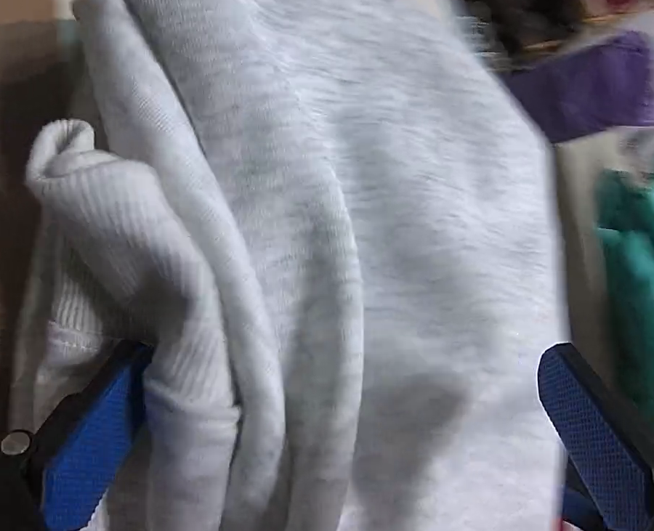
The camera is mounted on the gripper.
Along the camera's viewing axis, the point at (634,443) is 66 mm out.
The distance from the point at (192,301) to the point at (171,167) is 30 mm.
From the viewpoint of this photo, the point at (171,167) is 93 mm away.
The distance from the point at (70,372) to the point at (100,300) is 21 mm.
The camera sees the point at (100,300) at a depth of 98 mm.
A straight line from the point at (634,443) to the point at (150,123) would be 124 mm long.
